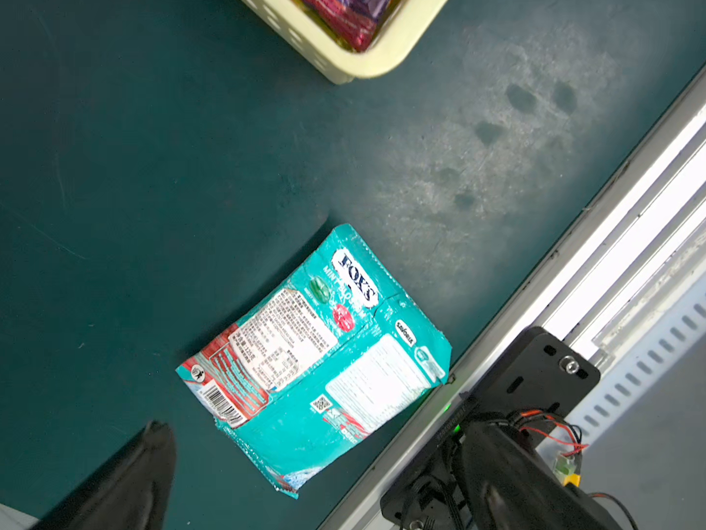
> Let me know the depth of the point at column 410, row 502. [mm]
Close to 282mm.
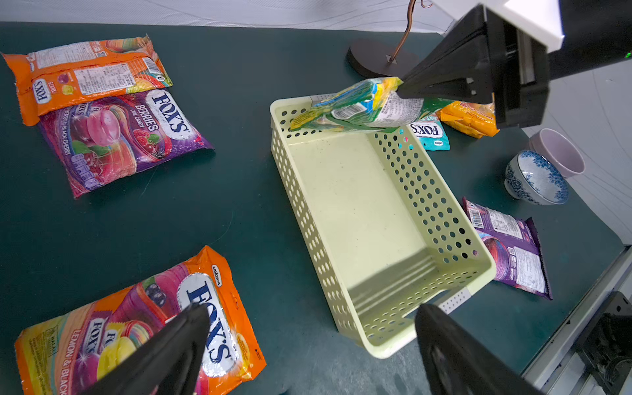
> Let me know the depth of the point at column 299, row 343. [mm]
Close to 256mm.
